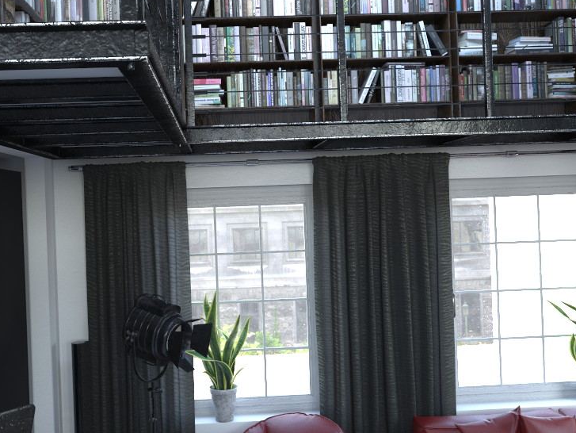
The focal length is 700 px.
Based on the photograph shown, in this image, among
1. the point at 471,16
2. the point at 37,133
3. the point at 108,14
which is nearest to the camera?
the point at 37,133

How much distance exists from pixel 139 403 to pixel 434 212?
236cm

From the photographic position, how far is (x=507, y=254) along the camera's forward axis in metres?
5.16

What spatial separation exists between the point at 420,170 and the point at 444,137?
0.29 meters

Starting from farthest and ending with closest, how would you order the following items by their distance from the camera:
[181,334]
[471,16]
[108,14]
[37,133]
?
1. [471,16]
2. [108,14]
3. [181,334]
4. [37,133]

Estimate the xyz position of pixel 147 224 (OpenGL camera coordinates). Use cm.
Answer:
(-93, -5, -462)

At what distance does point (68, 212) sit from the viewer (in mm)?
4691

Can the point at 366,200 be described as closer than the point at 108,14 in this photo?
No

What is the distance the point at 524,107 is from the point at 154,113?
328cm

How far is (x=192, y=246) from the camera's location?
4923 mm

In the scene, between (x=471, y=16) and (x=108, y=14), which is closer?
(x=108, y=14)

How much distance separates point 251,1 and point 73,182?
5.56 ft

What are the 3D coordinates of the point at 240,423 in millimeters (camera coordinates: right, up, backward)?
(-324, -1406, -4787)

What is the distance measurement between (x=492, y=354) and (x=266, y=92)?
248cm

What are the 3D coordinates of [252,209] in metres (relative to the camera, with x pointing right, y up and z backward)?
(-0.25, 0.05, -4.96)

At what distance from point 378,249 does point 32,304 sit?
231cm

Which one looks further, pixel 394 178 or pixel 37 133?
pixel 394 178

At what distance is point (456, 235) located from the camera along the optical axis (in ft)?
16.8

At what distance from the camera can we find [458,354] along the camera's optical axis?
5132 mm

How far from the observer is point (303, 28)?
4561mm

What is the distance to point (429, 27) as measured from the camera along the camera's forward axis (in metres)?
4.65

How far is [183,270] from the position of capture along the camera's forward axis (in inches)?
184

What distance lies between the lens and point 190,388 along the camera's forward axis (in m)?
4.72
